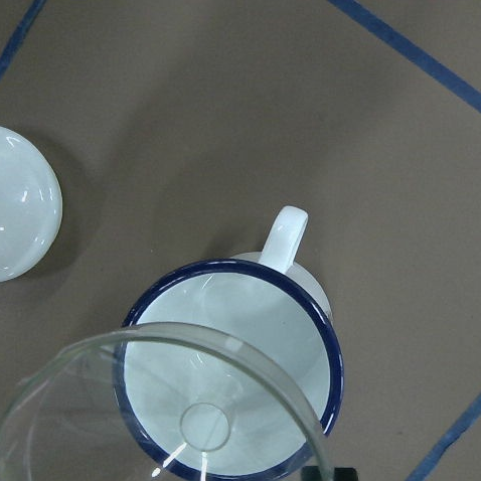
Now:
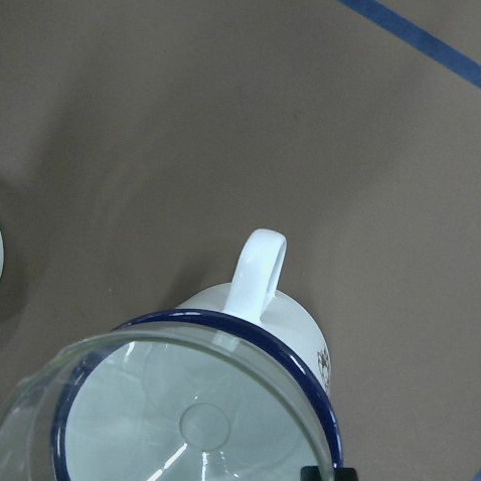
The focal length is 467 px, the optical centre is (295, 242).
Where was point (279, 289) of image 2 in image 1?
[295, 260]
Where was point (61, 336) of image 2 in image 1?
[106, 288]
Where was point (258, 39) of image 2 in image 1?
[296, 52]
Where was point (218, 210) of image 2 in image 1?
[250, 191]
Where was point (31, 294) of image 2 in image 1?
[84, 250]
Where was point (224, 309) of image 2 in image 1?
[259, 261]
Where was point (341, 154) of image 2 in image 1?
[357, 152]
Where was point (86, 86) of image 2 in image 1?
[148, 78]
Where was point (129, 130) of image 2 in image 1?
[181, 118]
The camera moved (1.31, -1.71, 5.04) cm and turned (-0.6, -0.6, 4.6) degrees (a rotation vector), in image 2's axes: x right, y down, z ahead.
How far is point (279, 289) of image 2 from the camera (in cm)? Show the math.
Same point in image 1: (295, 260)
Lens distortion: small
Corrected for the turn = (295, 260) rotated by (0.6, 0.6, -4.6) degrees = (301, 255)
Parallax in y = 255 - 289 = -34 px
Pixels from centre = 255 - 242 = 13 px
Depth = (focal length * move down - pixels from centre * move ahead) / parallax = (467 * (-1.71) - 13 * 5.04) / (-34) = (-798.57 - 65.52) / (-34) = -864.09 / (-34) = 25.4 cm
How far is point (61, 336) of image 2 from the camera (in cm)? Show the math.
Same point in image 1: (106, 288)
Lens distortion: small
Corrected for the turn = (106, 288) rotated by (0.6, 0.6, -4.6) degrees = (116, 298)
Parallax in x = 116 - 61 = 55 px
Pixels from centre = 116 - 295 = -179 px
Depth = (focal length * move right - pixels from centre * move ahead) / parallax = (467 * 1.31 - (-179) * 5.04) / 55 = (611.77 - (-902.16)) / 55 = 1513.93 / 55 = 27.5 cm
